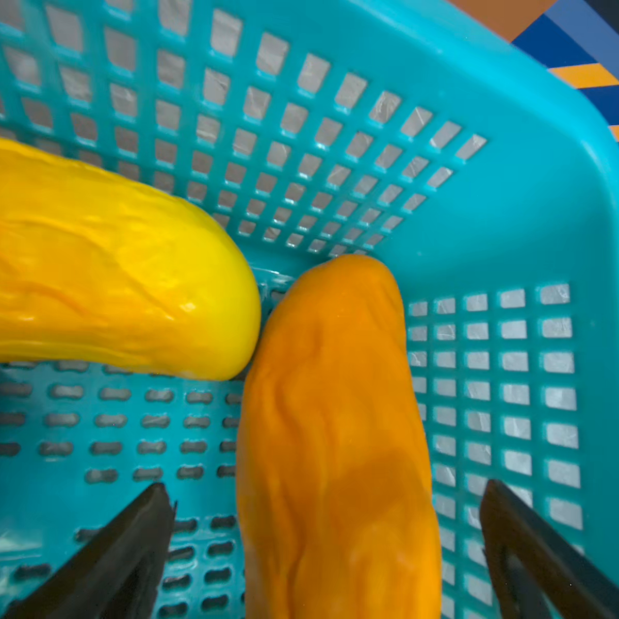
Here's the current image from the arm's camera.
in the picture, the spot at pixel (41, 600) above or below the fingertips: below
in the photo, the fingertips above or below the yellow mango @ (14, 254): below
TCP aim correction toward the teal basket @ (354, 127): 1cm right, then 9cm up
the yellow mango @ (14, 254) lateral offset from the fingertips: 7cm left
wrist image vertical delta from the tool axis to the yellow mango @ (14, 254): 6cm up
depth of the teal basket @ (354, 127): 10cm
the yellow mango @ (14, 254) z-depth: 8cm
